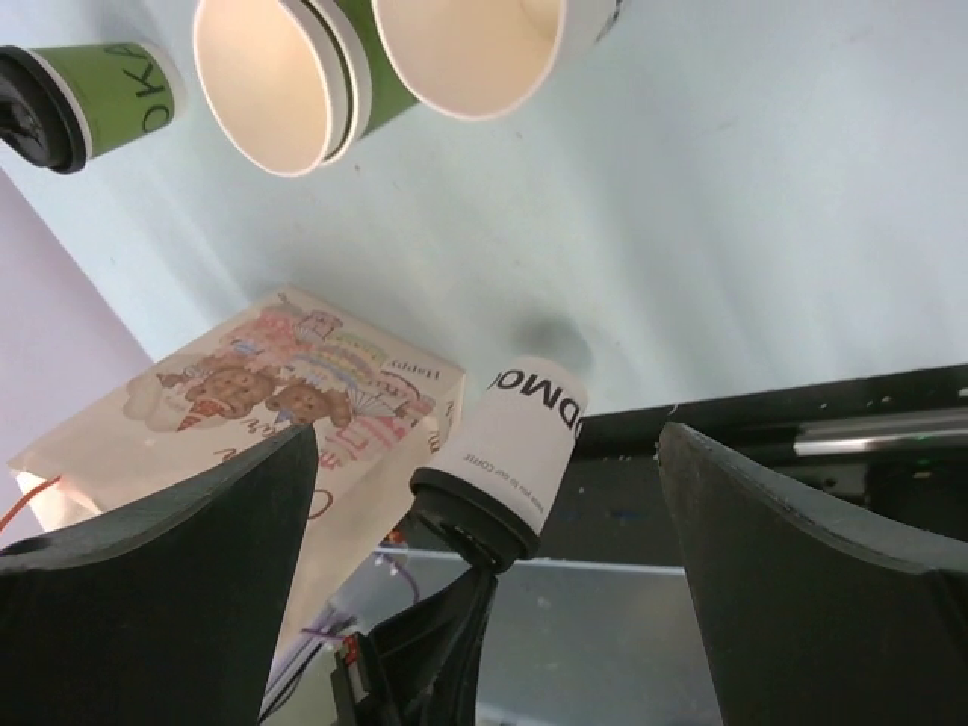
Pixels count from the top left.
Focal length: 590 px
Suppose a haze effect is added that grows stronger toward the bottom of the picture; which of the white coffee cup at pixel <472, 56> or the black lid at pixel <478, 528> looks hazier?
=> the black lid
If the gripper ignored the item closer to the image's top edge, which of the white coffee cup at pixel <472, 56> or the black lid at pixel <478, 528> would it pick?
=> the black lid
